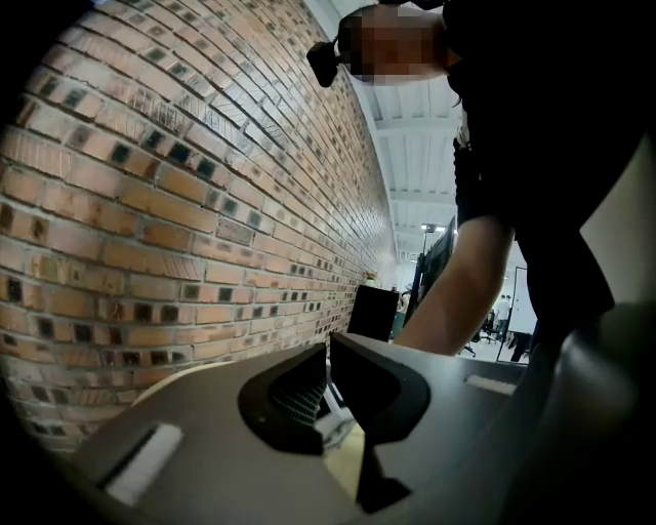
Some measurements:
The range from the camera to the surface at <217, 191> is 0.34 m.
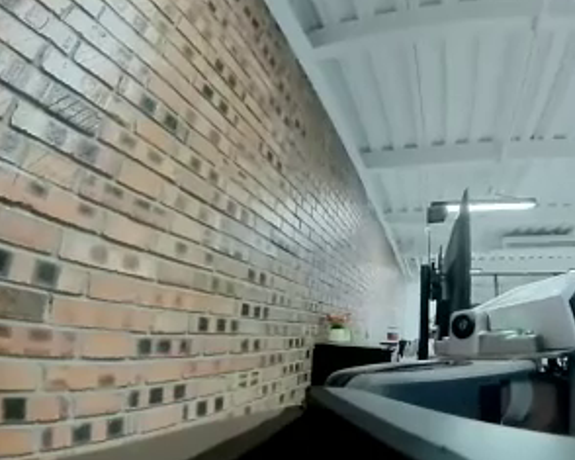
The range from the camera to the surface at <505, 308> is 0.17 m.
